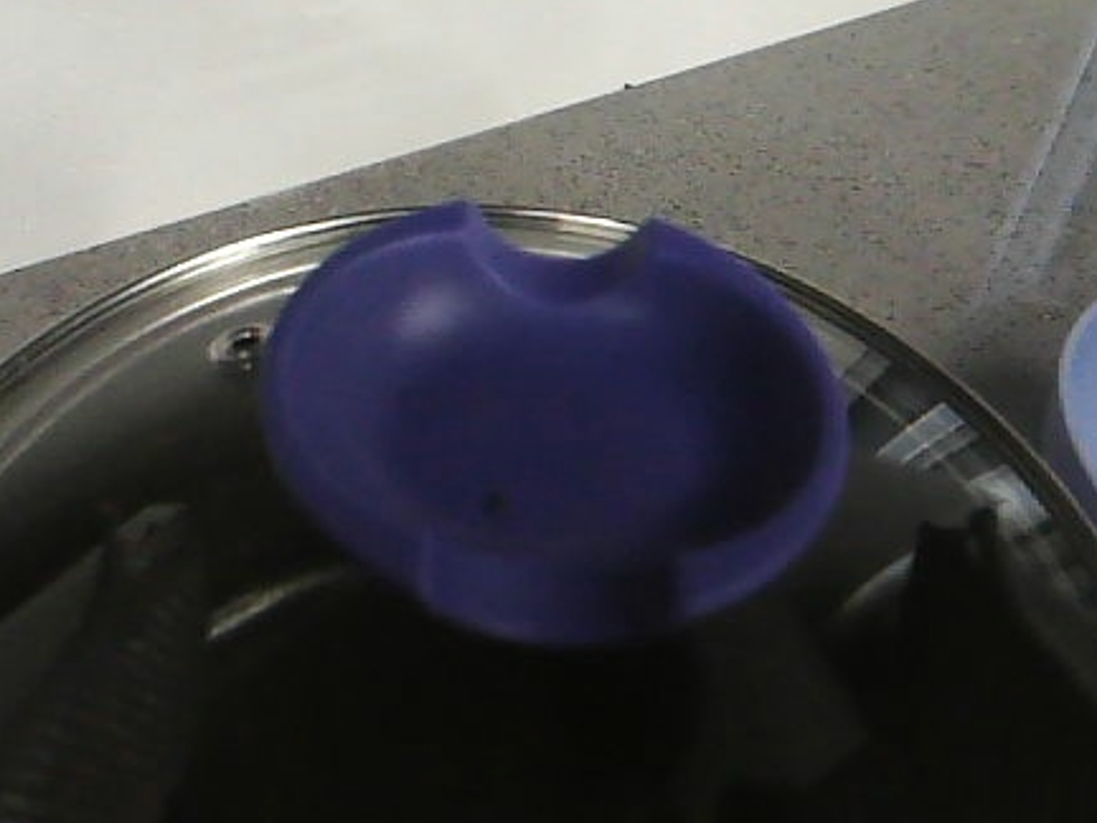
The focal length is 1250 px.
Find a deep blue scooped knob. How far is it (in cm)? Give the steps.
Pixel: (549, 425)
Opposite edges: (261, 402), (848, 456)
Size in pixels = √((848 - 261)² + (456 - 402)²) = 589 px
Physical size ≈ 5.9 cm
Distance from the camera = focal length · physical size / size in pixels = 1250 · 5.9 / 589 = 12.5 cm
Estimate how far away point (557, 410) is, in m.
0.138
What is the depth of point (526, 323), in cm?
14.6
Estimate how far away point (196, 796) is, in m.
0.149
